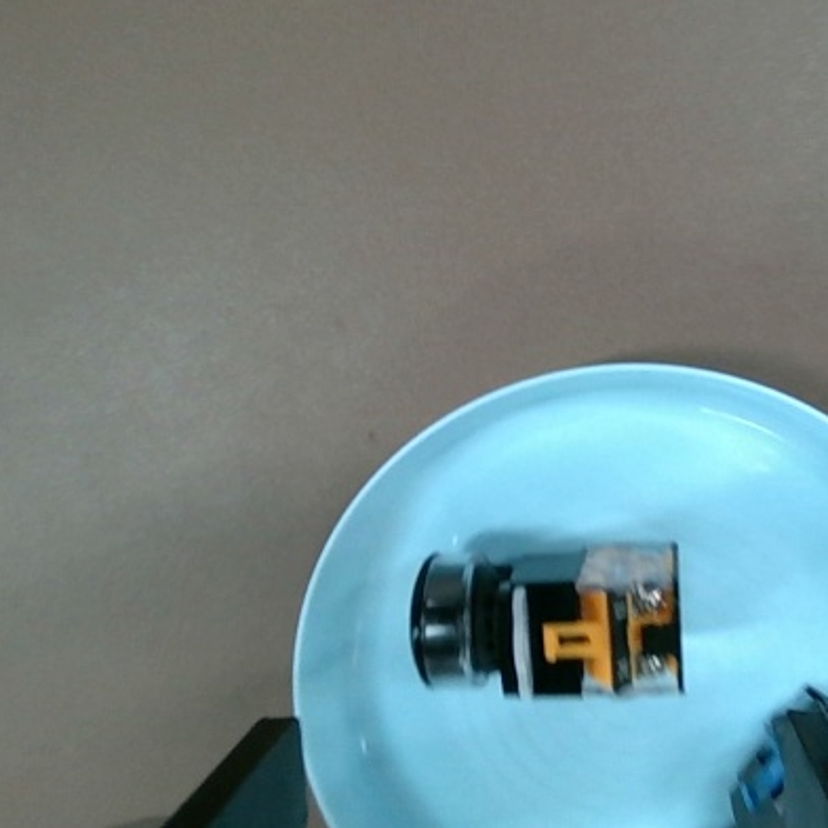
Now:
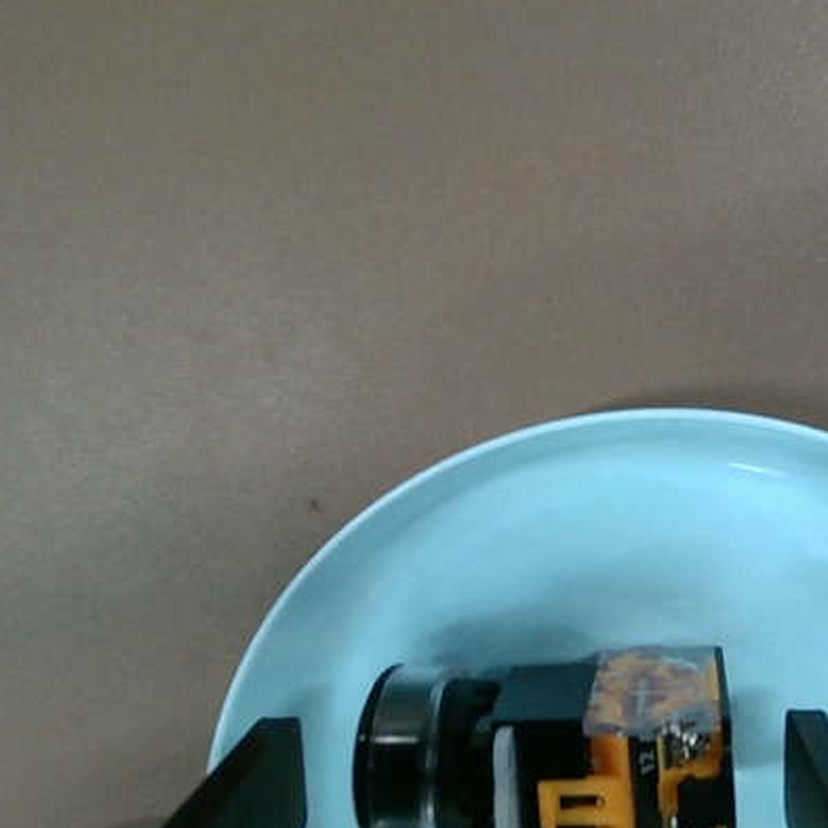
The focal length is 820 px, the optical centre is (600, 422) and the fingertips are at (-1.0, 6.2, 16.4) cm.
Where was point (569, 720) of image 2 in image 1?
[566, 582]
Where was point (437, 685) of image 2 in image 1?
[468, 566]
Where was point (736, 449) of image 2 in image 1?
[691, 396]
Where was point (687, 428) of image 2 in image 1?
[653, 380]
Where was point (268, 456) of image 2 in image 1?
[337, 399]
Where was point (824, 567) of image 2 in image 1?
[758, 488]
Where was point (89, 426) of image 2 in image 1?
[200, 375]
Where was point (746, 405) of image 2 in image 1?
[698, 362]
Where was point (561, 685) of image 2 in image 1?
[560, 562]
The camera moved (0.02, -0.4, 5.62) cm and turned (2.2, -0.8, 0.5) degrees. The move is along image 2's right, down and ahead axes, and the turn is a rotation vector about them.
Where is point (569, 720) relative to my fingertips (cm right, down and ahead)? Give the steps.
In image 1: (566, 582)
Lens distortion: small
Corrected for the turn = (566, 582) rotated by (-2.2, 0.8, -0.5) degrees = (579, 615)
Parallax in y = 615 - 720 = -105 px
Pixels from centre = 615 - 422 = 193 px
Depth = (focal length * move down - pixels from centre * move ahead) / parallax = (820 * (-0.4) - 193 * 5.62) / (-105) = (-328 - 1084.66) / (-105) = -1412.66 / (-105) = 13.5 cm
Right of the camera = (x - centre x) * depth / focal length = (569 - 600) * 13.5 / 820 = -0.5 cm
Down from the camera = (y - centre y) * depth / focal length = (720 - 422) * 13.5 / 820 = 4.9 cm
From the fingertips = (right, down, depth) - fingertips = (-0.5, 4.9, 13.5) - (-1.0, 6.2, 16.4) = (0.5, -1.3, -2.9) cm
Between the fingers? maybe
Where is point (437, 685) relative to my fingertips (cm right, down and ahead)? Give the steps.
In image 1: (468, 566)
Lens distortion: small
Corrected for the turn = (468, 566) rotated by (-2.2, 0.8, -0.5) degrees = (480, 599)
Parallax in y = 599 - 685 = -86 px
Pixels from centre = 599 - 422 = 177 px
Depth = (focal length * move down - pixels from centre * move ahead) / parallax = (820 * (-0.4) - 177 * 5.62) / (-86) = (-328 - 994.74) / (-86) = -1322.74 / (-86) = 15.4 cm
Right of the camera = (x - centre x) * depth / focal length = (437 - 600) * 15.4 / 820 = -3.1 cm
Down from the camera = (y - centre y) * depth / focal length = (685 - 422) * 15.4 / 820 = 4.9 cm
From the fingertips = (right, down, depth) - fingertips = (-3.1, 4.9, 15.4) - (-1.0, 6.2, 16.4) = (-2.1, -1.3, -1.0) cm
Between the fingers? maybe
